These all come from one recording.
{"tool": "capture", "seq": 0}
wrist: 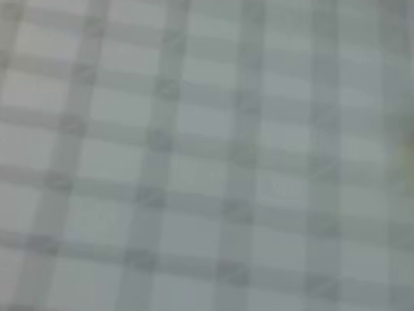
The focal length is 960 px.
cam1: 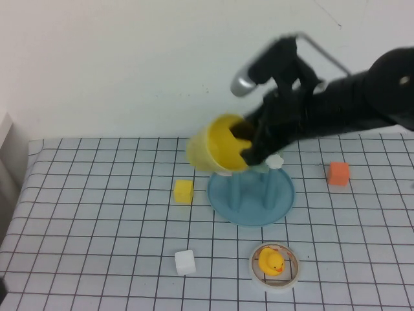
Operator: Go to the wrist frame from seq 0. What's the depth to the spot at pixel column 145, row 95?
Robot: 25.1 inches
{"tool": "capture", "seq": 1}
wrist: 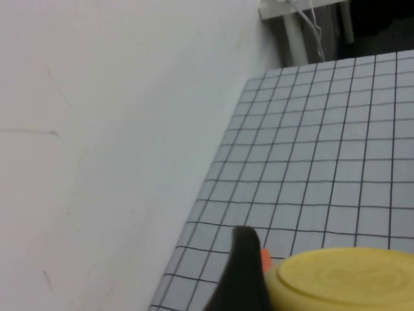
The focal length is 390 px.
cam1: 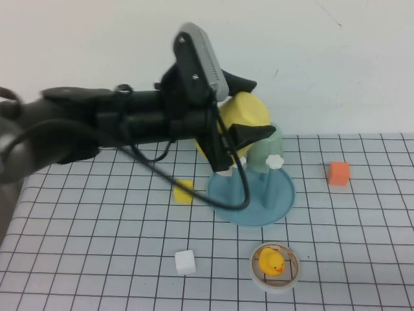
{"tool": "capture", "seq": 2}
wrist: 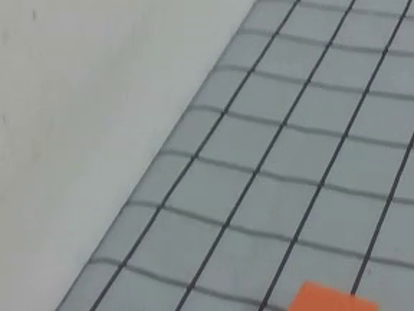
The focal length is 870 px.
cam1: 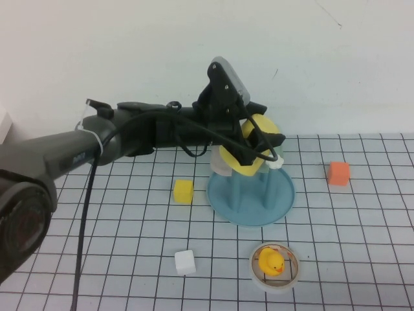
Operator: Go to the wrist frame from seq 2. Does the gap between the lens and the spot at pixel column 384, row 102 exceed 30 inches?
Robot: no
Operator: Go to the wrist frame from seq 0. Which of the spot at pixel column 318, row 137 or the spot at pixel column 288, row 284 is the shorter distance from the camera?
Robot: the spot at pixel column 288, row 284
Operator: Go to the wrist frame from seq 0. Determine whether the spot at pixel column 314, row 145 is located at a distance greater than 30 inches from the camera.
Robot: no
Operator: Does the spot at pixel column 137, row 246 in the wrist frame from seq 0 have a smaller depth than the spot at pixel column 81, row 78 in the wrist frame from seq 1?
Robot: no
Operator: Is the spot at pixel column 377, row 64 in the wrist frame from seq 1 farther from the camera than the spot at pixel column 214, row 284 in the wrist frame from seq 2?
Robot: yes
